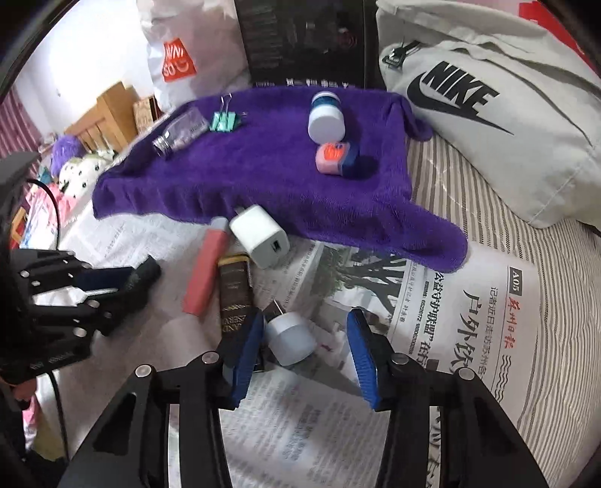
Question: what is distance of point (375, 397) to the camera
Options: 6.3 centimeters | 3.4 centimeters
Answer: 6.3 centimeters

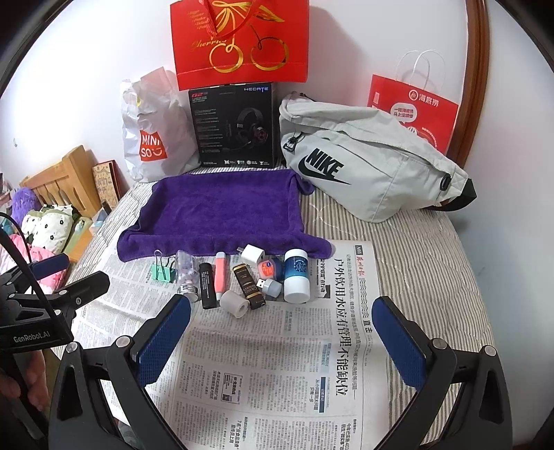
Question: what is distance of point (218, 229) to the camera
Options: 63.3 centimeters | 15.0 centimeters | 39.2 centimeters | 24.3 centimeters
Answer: 39.2 centimeters

